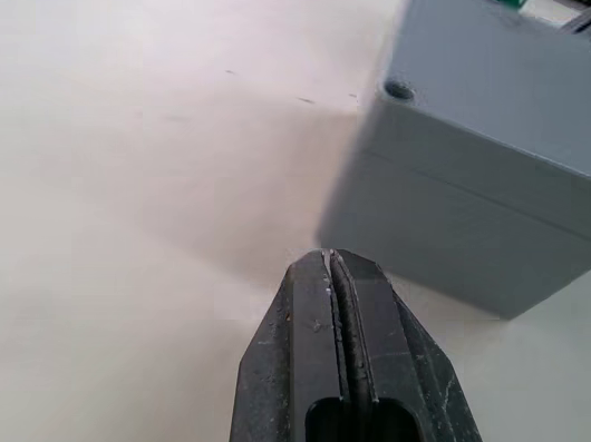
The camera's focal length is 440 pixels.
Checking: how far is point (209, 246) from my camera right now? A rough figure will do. 13 cm or so.
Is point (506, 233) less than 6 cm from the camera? No
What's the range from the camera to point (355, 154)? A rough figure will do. About 11 cm.
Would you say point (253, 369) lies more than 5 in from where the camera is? No
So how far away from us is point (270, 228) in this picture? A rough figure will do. Approximately 14 cm.
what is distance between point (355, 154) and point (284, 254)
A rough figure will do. roughly 4 cm
